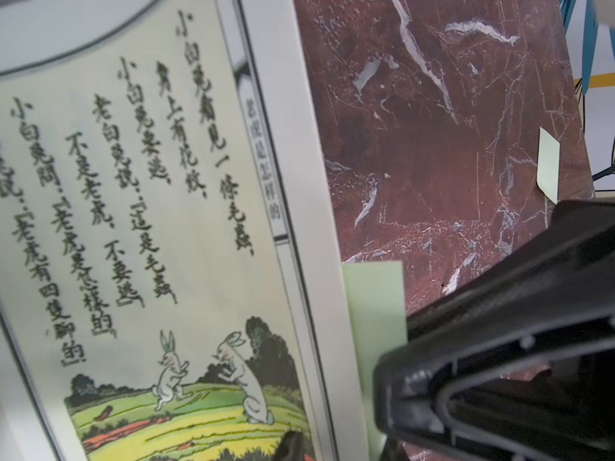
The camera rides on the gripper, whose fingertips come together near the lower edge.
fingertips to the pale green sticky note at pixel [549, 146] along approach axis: 0.331 meters
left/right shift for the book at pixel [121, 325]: Left by 0.074 meters
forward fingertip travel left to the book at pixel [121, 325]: 0.025 meters
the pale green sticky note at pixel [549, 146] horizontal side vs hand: Right
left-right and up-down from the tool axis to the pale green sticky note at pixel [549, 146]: Right by 0.254 meters, then up by 0.037 meters
